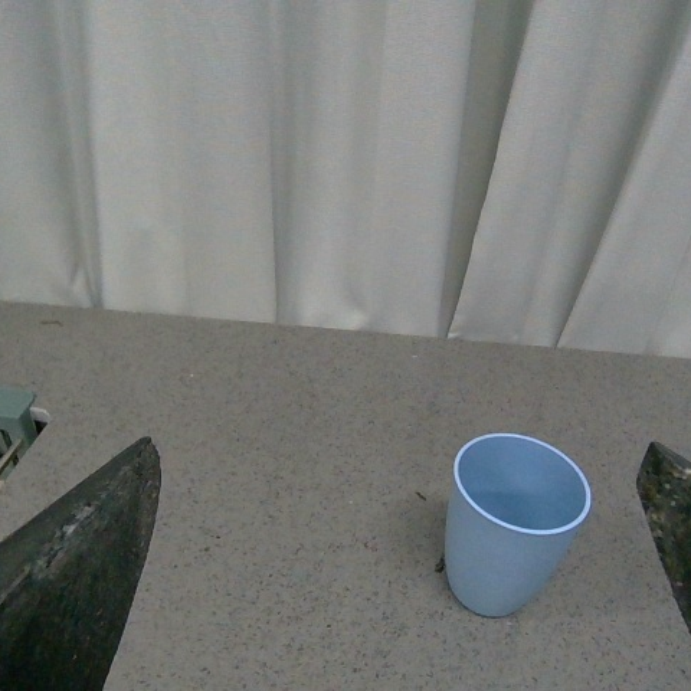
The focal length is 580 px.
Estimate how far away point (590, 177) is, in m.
0.564
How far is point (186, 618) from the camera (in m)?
0.359
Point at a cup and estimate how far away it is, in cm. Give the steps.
Position in the image: (520, 503)
Edge pixels: (504, 615), (528, 438)
Size in the image = √((528 − 504)² + (615 − 438)²) = 179 px
True size ≈ 11.3 cm
Distance from the camera = focal length × true size / size in the image = 580 × 11.3 / 179 = 36.6 cm
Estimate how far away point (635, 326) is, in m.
0.629
